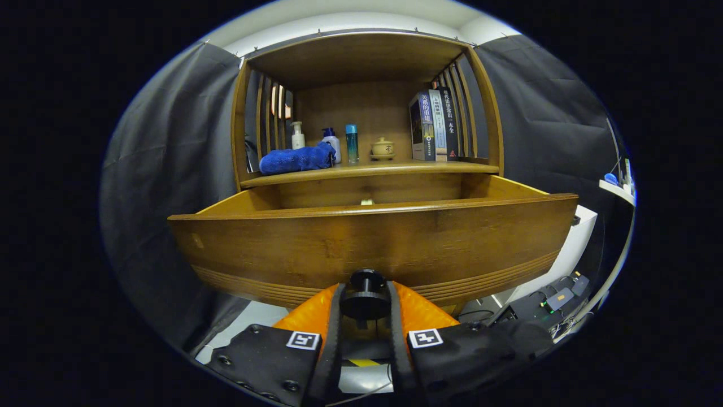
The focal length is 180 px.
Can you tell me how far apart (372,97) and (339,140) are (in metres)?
0.246

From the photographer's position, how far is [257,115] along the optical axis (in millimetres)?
384

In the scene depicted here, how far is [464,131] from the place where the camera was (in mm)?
437

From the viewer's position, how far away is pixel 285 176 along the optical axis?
1.143 ft

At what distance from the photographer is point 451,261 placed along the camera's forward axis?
0.153m

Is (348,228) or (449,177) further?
(449,177)

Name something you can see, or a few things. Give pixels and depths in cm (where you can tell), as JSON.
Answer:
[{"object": "small lidded pot", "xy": [382, 148], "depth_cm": 59.7}, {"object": "blue-capped bottle", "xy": [332, 142]}, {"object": "dark round knob", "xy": [366, 293]}, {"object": "cabinet", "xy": [366, 170], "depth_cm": 33.6}, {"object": "pump bottle", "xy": [297, 135], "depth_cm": 58.1}, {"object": "blue towel", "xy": [296, 159], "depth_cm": 39.9}]

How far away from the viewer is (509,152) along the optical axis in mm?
965

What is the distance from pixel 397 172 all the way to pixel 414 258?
0.730ft

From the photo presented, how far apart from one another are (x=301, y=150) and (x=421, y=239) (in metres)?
0.377

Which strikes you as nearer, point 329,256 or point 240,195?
point 329,256

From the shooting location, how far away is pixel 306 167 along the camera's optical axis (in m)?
0.420

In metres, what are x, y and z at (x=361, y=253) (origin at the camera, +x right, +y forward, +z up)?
(-0.004, 0.152, -0.041)

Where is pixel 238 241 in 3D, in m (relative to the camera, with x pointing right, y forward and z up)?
(-0.129, 0.153, -0.036)

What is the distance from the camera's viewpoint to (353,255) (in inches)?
6.01

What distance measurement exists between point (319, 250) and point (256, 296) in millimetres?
129

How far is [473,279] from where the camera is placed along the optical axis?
0.523 feet

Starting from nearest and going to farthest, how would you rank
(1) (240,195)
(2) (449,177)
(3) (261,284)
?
(3) (261,284) < (1) (240,195) < (2) (449,177)
